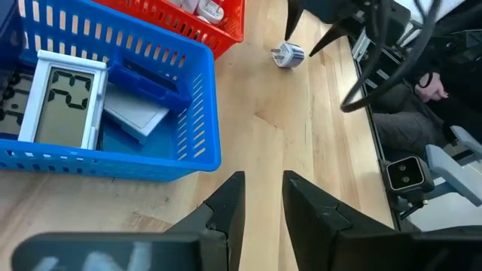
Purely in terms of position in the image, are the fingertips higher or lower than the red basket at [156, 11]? lower
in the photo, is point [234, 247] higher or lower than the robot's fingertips lower
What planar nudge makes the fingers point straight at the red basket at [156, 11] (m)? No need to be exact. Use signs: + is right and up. (-0.09, +0.09)
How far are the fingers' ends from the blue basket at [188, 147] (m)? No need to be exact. 0.09
